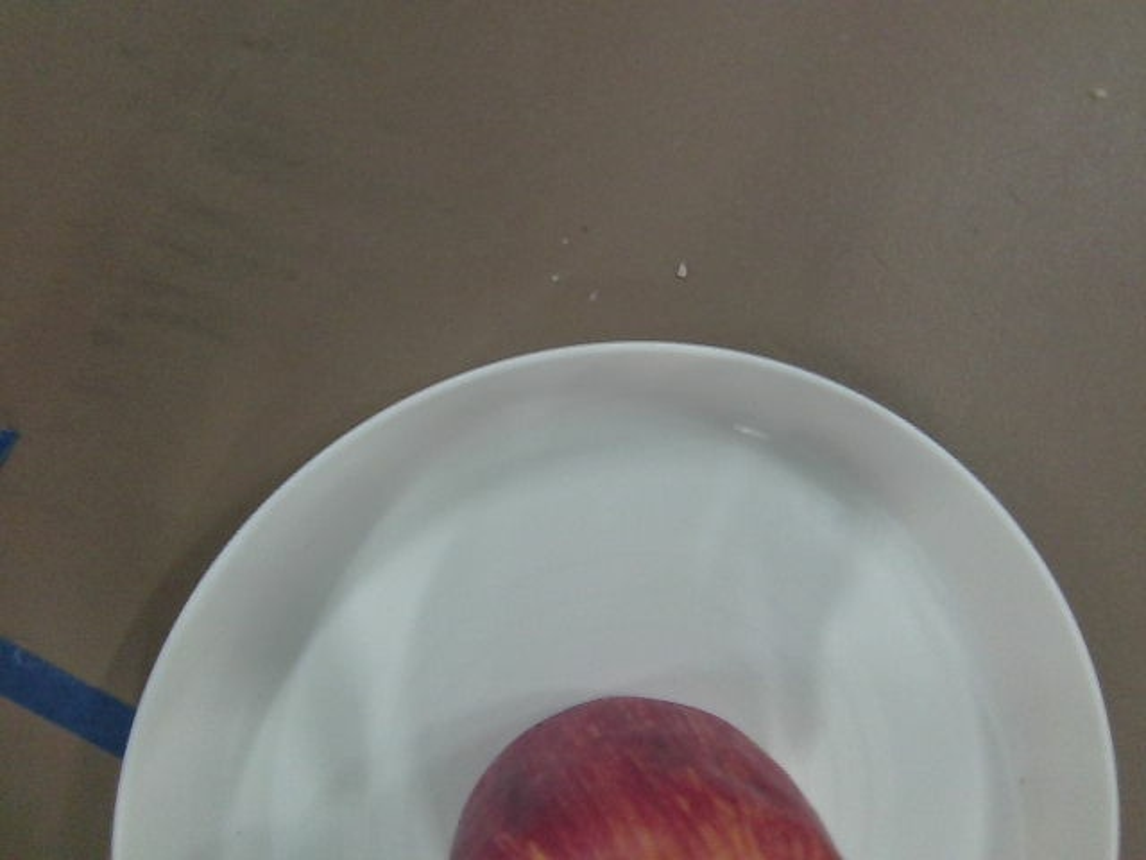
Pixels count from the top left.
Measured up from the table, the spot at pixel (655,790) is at 50 mm.
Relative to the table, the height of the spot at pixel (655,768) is 45 mm.
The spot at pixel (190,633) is 19 mm above the table.
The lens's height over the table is 167 mm.
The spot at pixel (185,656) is 18 mm above the table.
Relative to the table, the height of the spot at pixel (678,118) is 0 mm.
